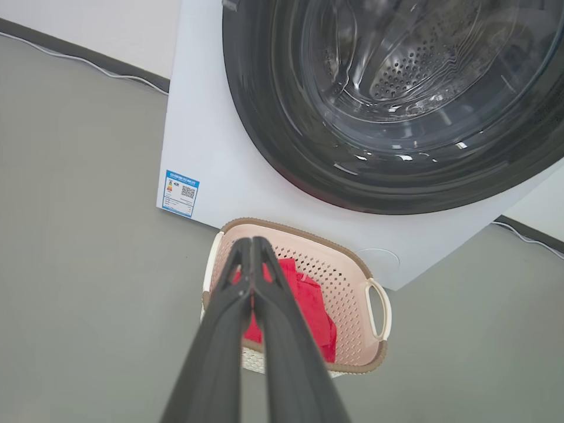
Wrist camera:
camera depth of the laundry basket at <351, 282>: 23.0 inches
straight-line distance the point at <158, 23> to the point at <503, 108>: 42.1 inches
the point at <174, 123> ↔ the point at <1, 333> distance: 17.2 inches
